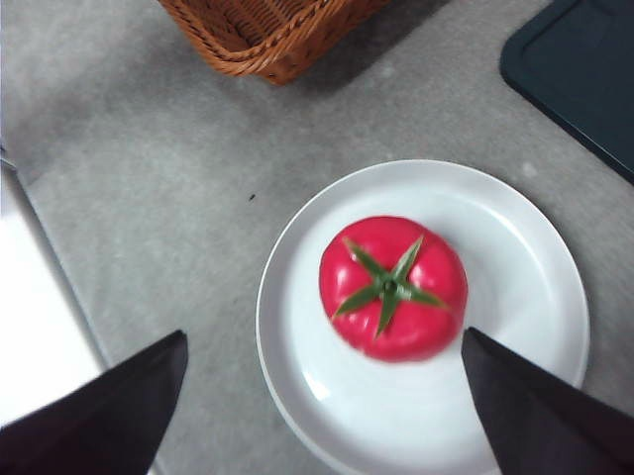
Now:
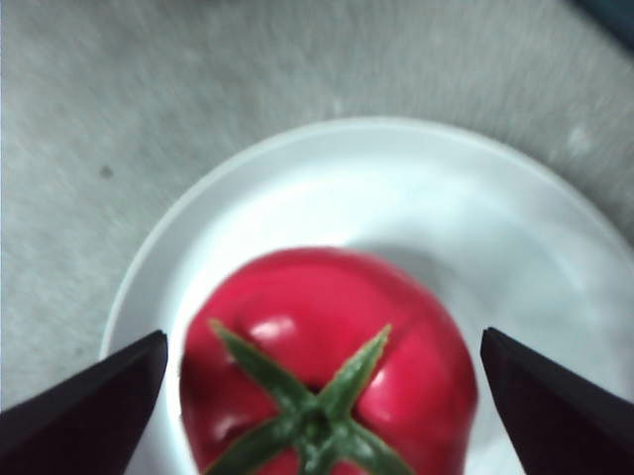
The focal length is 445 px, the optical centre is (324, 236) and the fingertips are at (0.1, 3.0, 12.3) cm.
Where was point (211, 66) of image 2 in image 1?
[315, 136]
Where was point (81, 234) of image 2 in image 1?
[237, 232]
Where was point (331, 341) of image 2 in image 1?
[395, 249]
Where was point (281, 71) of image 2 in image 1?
[356, 138]
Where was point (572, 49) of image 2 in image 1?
[524, 121]
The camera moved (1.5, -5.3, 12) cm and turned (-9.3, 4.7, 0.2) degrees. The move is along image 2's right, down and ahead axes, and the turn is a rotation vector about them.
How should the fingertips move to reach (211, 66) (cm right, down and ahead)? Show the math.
In image 1: (315, 136)
Lens distortion: small
With the camera's turn undone = (315, 136) rotated by (9.3, -4.7, -0.2) degrees = (276, 56)
Parallax in x = 276 - 211 = 65 px
Pixels from centre = 276 - 324 = -48 px
Depth = (focal length × move right - pixels from centre × move ahead) / parallax = (445 × 1.5 - (-48) × 12) / 65 = (667.5 - (-576)) / 65 = 1243.5 / 65 = 19.1 cm
Right of the camera = (x - centre x) × depth / focal length = (211 - 324) × 19.1 / 445 = -4.9 cm
Down from the camera = (y - centre y) × depth / focal length = (66 - 236) × 19.1 / 445 = -7.3 cm
Offset = (right, down, depth) - fingertips = (-4.9, -7.3, 19.1) - (0.1, 3.0, 12.3) = (-5.0, -10.3, 6.8) cm
Would the fingertips close on that exact spot? no
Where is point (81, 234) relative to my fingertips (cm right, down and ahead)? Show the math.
In image 1: (237, 232)
Lens distortion: small
With the camera's turn undone = (237, 232) rotated by (9.3, -4.7, -0.2) degrees = (197, 159)
Parallax in x = 197 - 81 = 116 px
Pixels from centre = 197 - 324 = -127 px
Depth = (focal length × move right - pixels from centre × move ahead) / parallax = (445 × 1.5 - (-127) × 12) / 116 = (667.5 - (-1524)) / 116 = 2191.5 / 116 = 18.9 cm
Right of the camera = (x - centre x) × depth / focal length = (81 - 324) × 18.9 / 445 = -10.3 cm
Down from the camera = (y - centre y) × depth / focal length = (234 - 236) × 18.9 / 445 = -0.1 cm
Offset = (right, down, depth) - fingertips = (-10.3, -0.1, 18.9) - (0.1, 3.0, 12.3) = (-10.4, -3.1, 6.6) cm
Would the fingertips close on that exact spot? no
